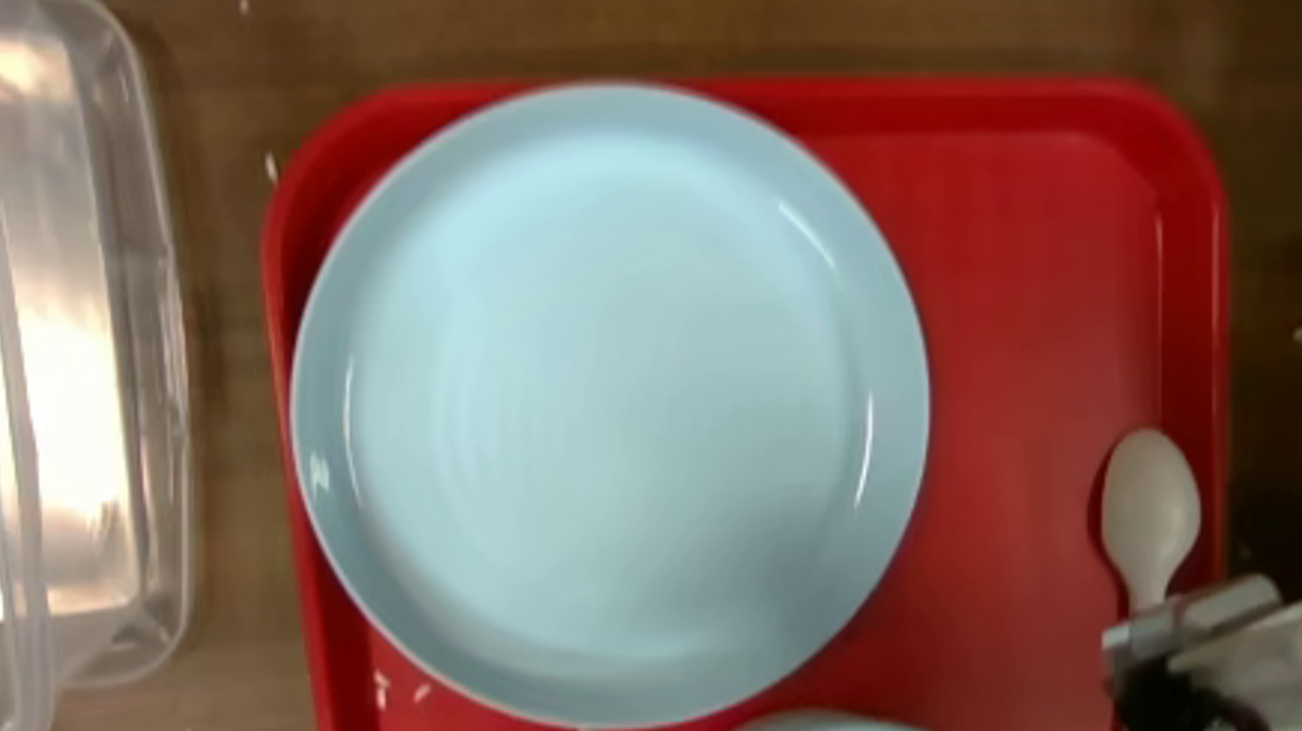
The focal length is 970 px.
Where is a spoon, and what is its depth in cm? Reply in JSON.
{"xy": [1154, 511], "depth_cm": 33.3}
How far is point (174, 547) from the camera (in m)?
0.277
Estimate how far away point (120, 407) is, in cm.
26.8
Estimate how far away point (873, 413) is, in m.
0.304
